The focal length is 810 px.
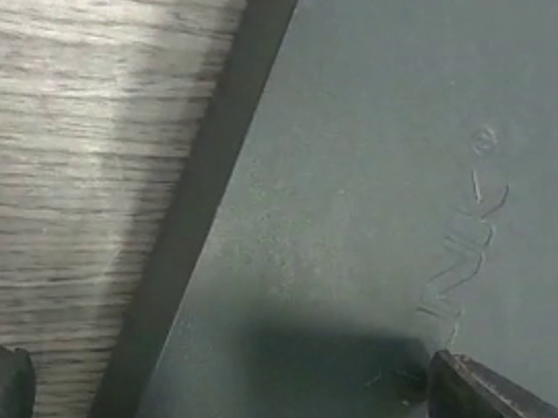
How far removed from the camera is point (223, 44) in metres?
0.159

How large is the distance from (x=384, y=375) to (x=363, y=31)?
0.201ft

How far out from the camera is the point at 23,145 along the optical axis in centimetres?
14.5

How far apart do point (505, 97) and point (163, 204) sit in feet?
0.222

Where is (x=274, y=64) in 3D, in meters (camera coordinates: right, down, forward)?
(-0.001, -0.023, 0.135)

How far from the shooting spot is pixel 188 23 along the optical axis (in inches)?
6.11

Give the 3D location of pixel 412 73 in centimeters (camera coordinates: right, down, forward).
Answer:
(2.3, -2.4, 14.6)

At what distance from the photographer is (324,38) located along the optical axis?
138 millimetres

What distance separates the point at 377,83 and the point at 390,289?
37mm

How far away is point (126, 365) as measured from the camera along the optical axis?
14.4 centimetres

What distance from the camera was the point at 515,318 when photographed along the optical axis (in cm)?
16.1

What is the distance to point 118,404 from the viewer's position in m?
0.139

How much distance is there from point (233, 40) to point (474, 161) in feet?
0.168

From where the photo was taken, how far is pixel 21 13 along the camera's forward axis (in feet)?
0.467

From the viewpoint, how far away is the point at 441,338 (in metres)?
0.153

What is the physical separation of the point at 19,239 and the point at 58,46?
0.117 ft

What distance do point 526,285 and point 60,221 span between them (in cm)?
9.1

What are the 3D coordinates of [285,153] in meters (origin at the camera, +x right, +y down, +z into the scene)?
(0.001, -0.009, 0.137)
